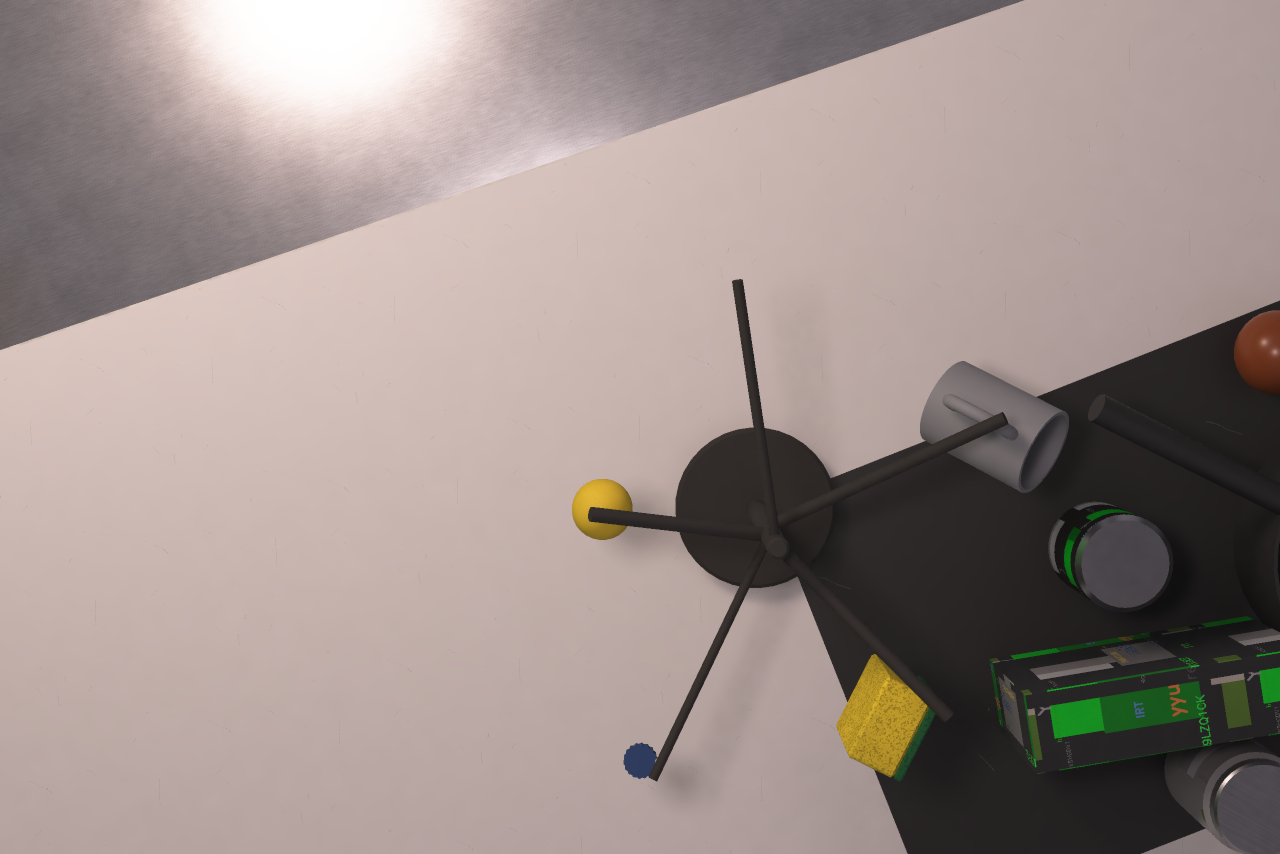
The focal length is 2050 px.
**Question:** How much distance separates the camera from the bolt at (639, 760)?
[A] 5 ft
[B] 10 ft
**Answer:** [A] 5 ft

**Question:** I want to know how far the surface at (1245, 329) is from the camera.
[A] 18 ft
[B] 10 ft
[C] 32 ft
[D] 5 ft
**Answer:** [D] 5 ft

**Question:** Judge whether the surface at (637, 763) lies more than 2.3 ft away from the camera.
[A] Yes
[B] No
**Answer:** [A] Yes

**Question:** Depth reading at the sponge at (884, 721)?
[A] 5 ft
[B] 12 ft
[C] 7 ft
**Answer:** [A] 5 ft

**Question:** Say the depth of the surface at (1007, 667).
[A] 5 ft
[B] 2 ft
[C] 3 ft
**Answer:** [A] 5 ft

